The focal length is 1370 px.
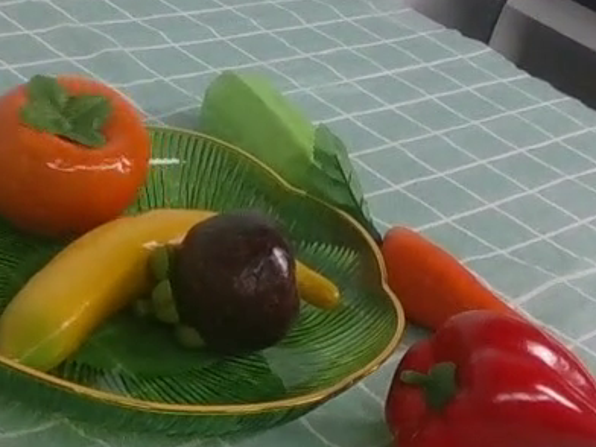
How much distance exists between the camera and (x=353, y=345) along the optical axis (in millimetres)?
612

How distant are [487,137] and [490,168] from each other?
0.053 metres

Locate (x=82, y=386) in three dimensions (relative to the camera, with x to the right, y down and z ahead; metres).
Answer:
(-0.083, 0.063, 0.520)

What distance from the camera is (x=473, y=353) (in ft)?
1.863

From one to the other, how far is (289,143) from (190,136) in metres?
0.051

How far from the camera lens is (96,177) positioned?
23.97 inches

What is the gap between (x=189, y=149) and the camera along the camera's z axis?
69.5cm

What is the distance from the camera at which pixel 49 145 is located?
60.5cm

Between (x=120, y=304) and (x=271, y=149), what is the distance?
156 millimetres

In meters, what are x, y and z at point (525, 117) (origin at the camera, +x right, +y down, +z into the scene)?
(0.163, -0.075, 1.015)

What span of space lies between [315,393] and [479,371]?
0.219 ft

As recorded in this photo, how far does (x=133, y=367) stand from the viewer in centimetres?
57.6

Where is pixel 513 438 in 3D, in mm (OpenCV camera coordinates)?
(87, 87, 559)

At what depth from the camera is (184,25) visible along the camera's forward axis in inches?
38.19

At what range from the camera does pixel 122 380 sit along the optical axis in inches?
22.39

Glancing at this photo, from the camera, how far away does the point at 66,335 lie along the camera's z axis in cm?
54.7
